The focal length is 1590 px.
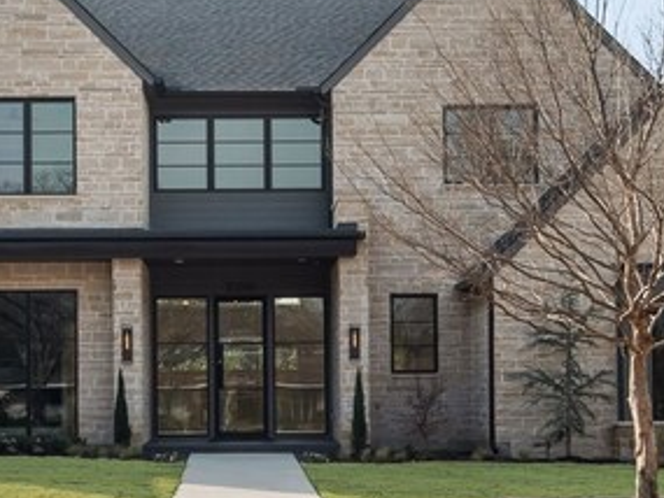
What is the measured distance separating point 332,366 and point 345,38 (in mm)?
6104

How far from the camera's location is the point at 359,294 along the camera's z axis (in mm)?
25429

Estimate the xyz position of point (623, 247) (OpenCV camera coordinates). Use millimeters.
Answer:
(2849, -14, 15736)

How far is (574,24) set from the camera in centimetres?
1686

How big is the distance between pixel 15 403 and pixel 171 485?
22.1 ft

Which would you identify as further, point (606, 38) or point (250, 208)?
point (250, 208)

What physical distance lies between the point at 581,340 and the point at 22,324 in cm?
881

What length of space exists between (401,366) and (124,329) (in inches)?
182

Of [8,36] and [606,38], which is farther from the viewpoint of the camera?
[8,36]

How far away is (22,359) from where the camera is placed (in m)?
25.3

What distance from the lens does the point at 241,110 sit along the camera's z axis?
26680mm

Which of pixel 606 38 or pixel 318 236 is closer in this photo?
pixel 606 38

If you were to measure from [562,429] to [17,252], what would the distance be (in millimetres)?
8794

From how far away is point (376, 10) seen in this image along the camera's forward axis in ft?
97.3

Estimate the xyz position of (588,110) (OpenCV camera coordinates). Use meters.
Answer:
(2.49, -1.35, 15.58)

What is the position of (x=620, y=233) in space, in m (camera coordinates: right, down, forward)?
(2.72, -0.15, 15.16)

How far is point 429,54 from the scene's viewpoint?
26.1 meters

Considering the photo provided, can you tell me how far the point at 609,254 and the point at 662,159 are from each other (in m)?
5.30

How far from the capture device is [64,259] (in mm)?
24949

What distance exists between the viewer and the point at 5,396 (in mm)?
25219

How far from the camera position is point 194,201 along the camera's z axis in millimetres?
26589
